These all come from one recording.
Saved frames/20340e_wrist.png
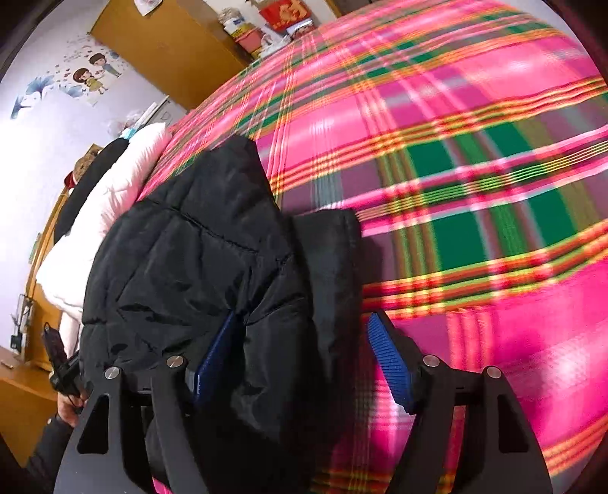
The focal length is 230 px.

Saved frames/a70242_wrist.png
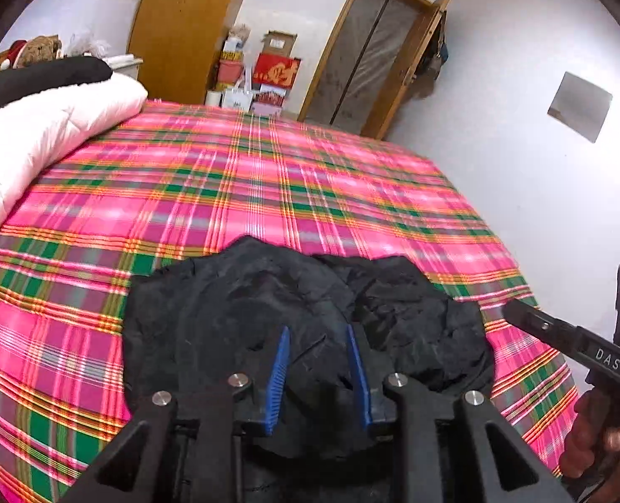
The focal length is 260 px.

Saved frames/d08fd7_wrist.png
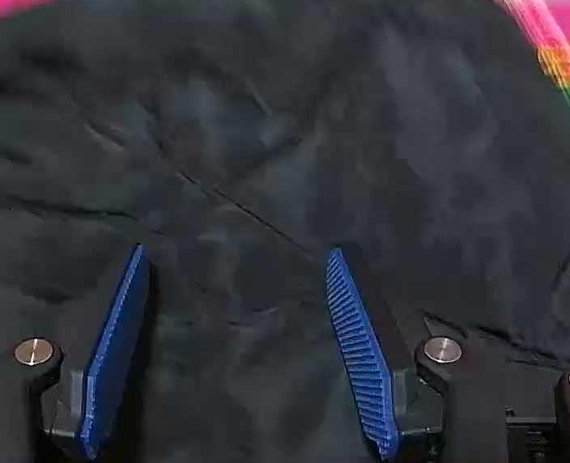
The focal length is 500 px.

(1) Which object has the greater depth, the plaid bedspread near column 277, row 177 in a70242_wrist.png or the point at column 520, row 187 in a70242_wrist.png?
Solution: the point at column 520, row 187 in a70242_wrist.png
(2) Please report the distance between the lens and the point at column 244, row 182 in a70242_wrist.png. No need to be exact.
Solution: 55 centimetres
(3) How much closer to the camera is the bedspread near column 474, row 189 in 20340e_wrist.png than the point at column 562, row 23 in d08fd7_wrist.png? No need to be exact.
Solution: 14 centimetres
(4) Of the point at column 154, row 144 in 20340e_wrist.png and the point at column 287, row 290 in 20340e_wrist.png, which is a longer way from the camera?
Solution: the point at column 154, row 144 in 20340e_wrist.png
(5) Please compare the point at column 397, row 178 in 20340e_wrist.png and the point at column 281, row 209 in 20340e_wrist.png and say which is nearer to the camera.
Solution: the point at column 397, row 178 in 20340e_wrist.png
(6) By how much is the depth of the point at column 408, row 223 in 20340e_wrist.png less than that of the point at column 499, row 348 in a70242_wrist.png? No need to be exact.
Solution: 25 centimetres
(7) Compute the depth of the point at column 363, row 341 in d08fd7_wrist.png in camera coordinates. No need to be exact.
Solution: 9 centimetres
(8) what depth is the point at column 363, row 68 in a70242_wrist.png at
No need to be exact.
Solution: 237 centimetres
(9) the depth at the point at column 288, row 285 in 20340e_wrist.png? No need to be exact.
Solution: 12 centimetres
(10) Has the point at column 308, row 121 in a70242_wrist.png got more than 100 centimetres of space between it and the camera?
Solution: yes
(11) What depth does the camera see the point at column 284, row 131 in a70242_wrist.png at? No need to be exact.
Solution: 89 centimetres
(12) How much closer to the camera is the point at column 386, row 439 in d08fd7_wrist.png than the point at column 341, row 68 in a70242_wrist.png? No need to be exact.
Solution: 227 centimetres
